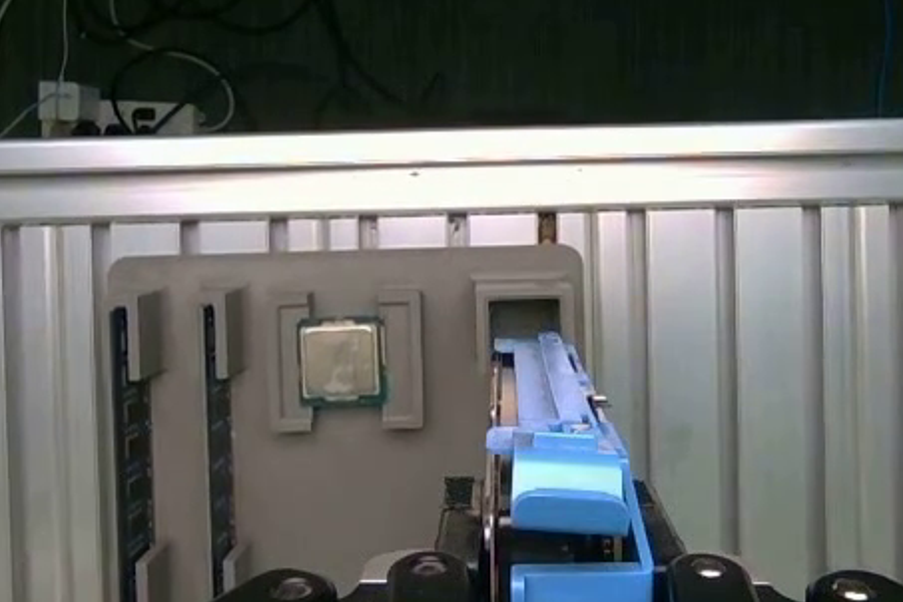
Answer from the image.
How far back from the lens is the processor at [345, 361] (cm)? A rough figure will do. About 33 cm
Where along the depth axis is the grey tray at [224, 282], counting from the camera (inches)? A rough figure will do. About 13 in
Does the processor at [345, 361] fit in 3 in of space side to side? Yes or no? Yes
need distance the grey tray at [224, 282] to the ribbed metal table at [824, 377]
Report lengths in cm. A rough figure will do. About 27 cm
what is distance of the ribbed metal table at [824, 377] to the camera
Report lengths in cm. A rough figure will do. About 36 cm
